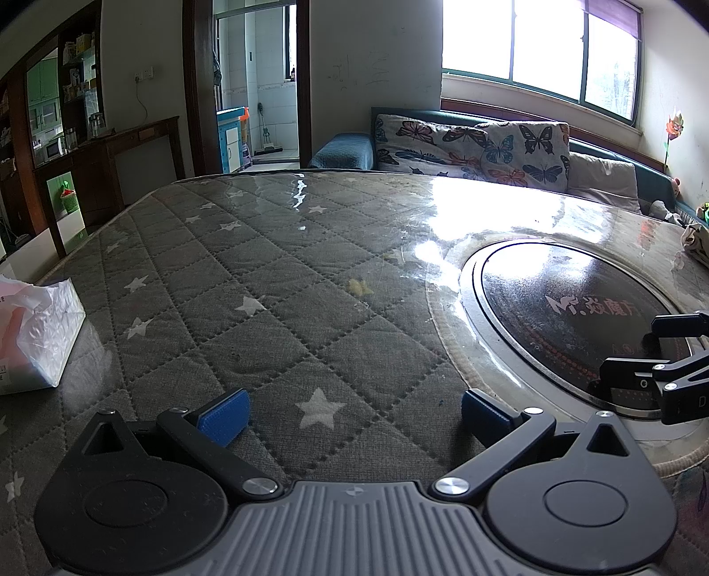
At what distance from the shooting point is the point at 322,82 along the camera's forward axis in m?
1.648

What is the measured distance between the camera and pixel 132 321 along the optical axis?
217 millimetres

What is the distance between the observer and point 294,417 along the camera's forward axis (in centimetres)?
15.9

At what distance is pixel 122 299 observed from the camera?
0.788 ft

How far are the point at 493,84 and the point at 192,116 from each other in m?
2.275

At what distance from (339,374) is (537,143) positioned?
1952mm

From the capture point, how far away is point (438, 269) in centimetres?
27.4

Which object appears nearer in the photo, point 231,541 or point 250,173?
point 231,541

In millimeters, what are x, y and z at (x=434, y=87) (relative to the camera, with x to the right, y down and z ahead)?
(471, -1354, 1622)

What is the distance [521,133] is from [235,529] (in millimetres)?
2023

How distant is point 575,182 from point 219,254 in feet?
6.782

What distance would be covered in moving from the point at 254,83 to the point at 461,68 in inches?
109.53

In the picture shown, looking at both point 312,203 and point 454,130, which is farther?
point 454,130

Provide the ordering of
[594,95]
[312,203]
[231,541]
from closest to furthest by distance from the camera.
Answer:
1. [231,541]
2. [312,203]
3. [594,95]

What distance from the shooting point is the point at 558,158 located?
151.7 centimetres

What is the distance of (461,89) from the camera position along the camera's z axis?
6.737 feet

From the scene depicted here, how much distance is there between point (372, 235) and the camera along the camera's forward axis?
0.323 meters

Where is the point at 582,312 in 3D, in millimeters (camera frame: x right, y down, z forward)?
(190, 1, 232)

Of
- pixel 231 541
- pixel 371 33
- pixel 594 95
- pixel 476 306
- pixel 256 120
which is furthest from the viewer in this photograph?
pixel 256 120

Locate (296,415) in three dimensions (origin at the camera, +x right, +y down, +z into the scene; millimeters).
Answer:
(-31, 53, 160)

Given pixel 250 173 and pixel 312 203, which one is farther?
pixel 250 173

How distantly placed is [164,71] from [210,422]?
2.594 m

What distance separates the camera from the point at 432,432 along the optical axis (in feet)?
0.501
